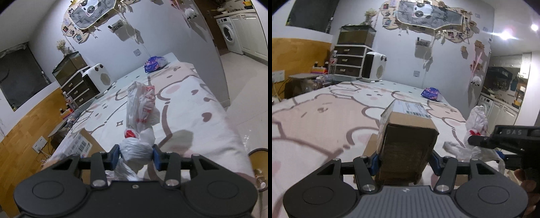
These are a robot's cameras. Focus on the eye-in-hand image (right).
Question: Judge whether the surface at [335, 90] lies more than 0.28 m away from the camera.
Answer: yes

Question: Judge whether the bed @ [322, 109] lies more than 0.7 m away from the camera.
Answer: no

Question: Judge whether the brown cardboard box @ [407, 134] lies more than 0.06 m away from the camera.
Answer: yes

Question: Judge whether the blue patterned tissue pack @ [430, 93] lies more than 0.5 m away from the camera.
Answer: yes

Question: Judge whether the white heater @ [374, 67] lies more than 2 m away from the camera.
Answer: no

